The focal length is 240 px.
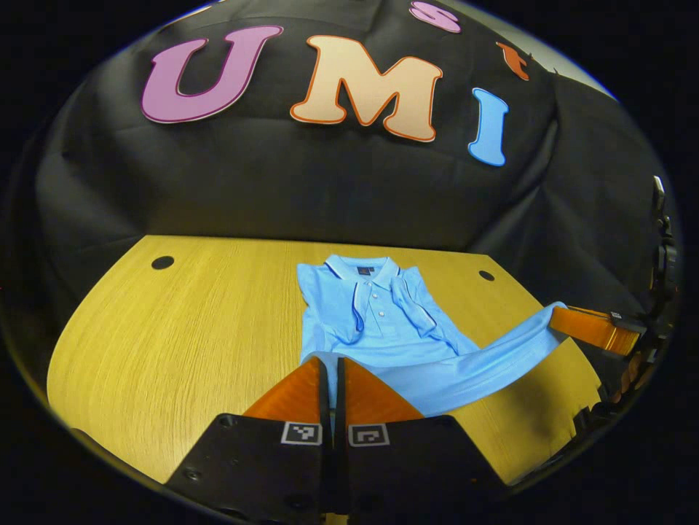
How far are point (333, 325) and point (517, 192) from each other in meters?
0.736

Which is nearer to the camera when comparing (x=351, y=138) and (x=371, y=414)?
(x=371, y=414)

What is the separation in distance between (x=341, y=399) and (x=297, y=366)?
0.194 meters

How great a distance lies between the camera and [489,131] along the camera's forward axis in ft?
1.466

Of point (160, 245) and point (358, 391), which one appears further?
point (160, 245)

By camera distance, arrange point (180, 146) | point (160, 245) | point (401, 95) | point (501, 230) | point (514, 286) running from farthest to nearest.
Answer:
point (501, 230) > point (514, 286) > point (160, 245) > point (401, 95) > point (180, 146)

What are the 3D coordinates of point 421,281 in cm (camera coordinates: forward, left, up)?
(45.2, -14.6, -4.4)

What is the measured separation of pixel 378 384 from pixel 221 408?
20.3 centimetres

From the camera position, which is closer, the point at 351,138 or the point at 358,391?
the point at 358,391

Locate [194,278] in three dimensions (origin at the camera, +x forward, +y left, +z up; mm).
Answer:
(358, 284, -33)

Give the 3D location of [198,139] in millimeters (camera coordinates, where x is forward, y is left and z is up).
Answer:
(333, 299, 285)

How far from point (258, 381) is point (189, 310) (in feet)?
0.569

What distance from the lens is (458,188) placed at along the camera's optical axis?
54.1 cm

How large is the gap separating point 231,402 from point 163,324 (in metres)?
0.175

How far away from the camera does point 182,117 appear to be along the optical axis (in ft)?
0.932

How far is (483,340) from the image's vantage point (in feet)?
1.128

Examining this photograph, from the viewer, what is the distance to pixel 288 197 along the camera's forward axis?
0.479 m

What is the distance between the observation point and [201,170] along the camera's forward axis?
0.380 m

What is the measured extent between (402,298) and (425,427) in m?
0.338

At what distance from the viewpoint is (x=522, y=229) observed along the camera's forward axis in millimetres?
633

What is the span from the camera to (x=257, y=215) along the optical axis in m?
0.488

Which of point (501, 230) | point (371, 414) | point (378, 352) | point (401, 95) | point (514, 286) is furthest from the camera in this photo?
point (501, 230)

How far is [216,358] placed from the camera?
23.7cm
